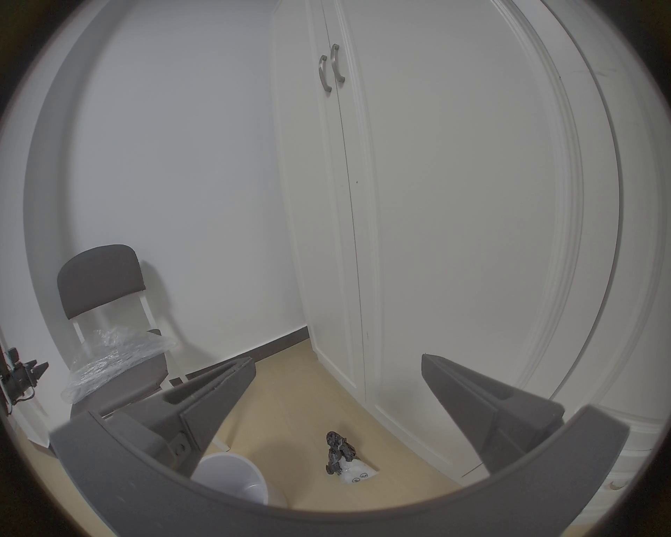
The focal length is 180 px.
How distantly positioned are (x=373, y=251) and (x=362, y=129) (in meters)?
0.225

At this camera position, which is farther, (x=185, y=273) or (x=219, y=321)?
(x=219, y=321)

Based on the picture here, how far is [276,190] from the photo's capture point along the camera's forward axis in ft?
2.689

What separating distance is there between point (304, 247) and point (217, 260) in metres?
0.453

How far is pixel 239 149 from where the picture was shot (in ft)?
2.197

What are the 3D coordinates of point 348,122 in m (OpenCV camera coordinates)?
(0.023, -0.280, 0.285)

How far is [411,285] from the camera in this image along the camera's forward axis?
28.7cm

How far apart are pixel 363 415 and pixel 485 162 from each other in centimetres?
82.1

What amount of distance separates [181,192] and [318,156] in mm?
638

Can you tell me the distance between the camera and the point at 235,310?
2.681 ft

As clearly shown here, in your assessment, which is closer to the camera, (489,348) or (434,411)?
(489,348)

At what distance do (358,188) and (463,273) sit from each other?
0.232 metres

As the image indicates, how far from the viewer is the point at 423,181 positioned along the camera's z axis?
218 millimetres

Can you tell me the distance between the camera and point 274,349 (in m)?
0.976

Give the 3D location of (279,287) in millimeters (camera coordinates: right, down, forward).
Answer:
(-300, 96, 936)

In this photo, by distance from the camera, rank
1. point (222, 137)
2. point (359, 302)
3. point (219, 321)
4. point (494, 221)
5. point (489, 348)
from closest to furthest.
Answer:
point (494, 221), point (489, 348), point (359, 302), point (222, 137), point (219, 321)

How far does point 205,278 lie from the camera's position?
2.324 ft

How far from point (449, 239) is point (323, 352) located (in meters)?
0.708

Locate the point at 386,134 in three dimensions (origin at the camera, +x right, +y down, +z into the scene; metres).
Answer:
(0.079, -0.211, 0.235)

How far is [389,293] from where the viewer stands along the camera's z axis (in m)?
0.337

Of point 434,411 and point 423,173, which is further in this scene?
point 434,411

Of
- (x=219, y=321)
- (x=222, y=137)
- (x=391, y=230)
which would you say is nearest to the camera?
(x=391, y=230)

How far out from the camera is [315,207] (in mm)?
472
